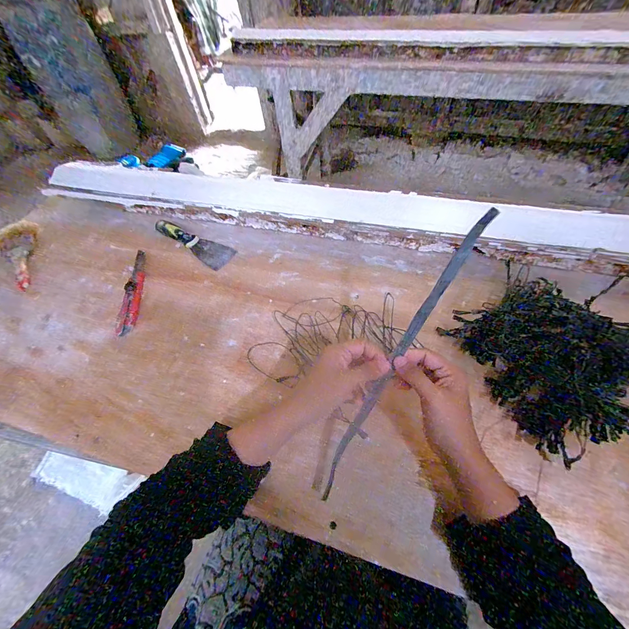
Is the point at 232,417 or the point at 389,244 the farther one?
the point at 389,244

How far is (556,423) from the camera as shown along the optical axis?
0.350 m

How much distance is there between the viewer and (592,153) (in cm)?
178.8

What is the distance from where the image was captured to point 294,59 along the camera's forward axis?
110.8 cm

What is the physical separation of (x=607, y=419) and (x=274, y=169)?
2.056 metres

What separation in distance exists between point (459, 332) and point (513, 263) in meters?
0.180

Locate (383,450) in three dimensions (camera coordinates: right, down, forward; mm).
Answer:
(84, 167, 365)

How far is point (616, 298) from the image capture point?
47.2 centimetres

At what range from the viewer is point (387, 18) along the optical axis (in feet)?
5.540

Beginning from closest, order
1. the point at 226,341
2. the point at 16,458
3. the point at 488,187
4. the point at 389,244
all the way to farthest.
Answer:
the point at 226,341
the point at 389,244
the point at 16,458
the point at 488,187

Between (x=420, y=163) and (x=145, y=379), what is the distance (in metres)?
2.287

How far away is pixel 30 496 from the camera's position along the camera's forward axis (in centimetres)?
105.9

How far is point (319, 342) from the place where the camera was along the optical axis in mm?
447

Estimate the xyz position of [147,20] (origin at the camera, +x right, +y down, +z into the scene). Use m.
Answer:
(-1.076, -1.891, 1.974)

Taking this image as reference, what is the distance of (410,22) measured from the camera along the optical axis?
166.6 centimetres

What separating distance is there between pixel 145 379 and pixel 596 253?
0.690 meters

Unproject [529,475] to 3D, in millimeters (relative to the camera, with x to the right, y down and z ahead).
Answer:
(246, 184, 343)

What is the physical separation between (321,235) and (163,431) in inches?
16.41

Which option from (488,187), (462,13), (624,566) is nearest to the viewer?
(624,566)

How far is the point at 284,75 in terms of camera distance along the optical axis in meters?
1.152

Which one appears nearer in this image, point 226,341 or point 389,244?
point 226,341

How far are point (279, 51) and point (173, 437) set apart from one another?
4.468ft

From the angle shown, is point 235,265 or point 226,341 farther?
point 235,265
